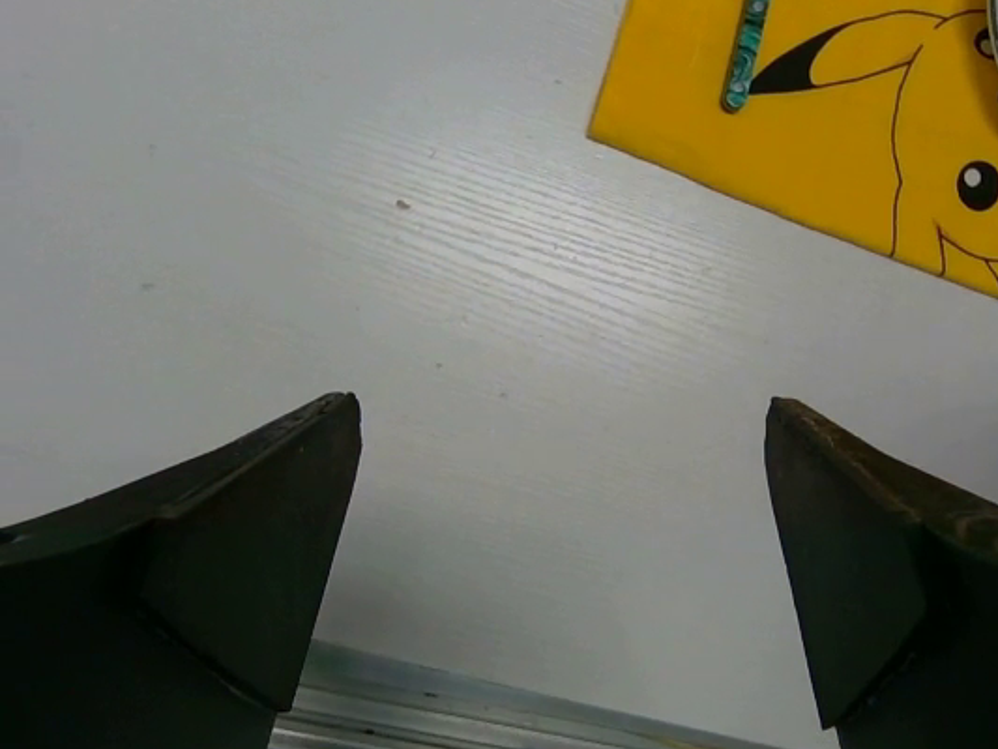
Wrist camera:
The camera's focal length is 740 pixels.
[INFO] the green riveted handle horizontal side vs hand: right
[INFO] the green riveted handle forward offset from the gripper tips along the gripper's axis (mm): 299
